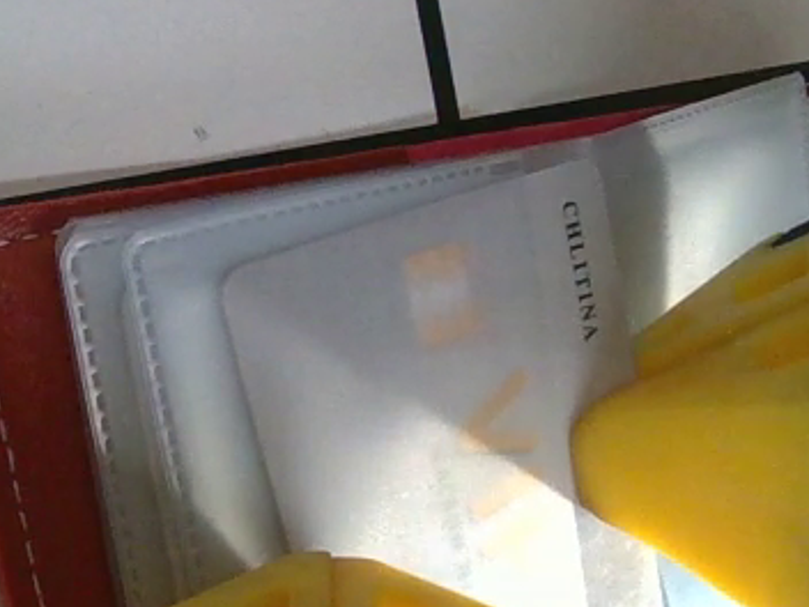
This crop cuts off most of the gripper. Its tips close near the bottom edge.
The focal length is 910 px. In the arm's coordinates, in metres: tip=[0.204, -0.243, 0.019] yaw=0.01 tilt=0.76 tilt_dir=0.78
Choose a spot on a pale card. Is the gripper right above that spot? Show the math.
Pale card: pixel (426, 362)
Spot straight below the gripper: (262, 577)
Error right in the image ≈ 0.014 m
Error up in the image ≈ 0.025 m
Image right, in the arm's axes = (cos(yaw), sin(yaw)) = (cos(0.01), sin(0.01)) = (1.000, 0.010)
Image up, in the arm's axes = (-sin(yaw), cos(yaw)) = (-0.010, 1.000)
Move = error right * image right + error up * image up = 0.014 * (1.000, 0.010) + 0.025 * (-0.010, 1.000) = (0.014, 0.025) m
Target = tip + move = (0.204, -0.243) + (0.014, 0.025) = (0.218, -0.218) m
Distance to move = sqrt(0.014^2 + 0.025^2) = 0.029 m
Lined up (within 0.02 m)? 0.029 >= 0.02, so no
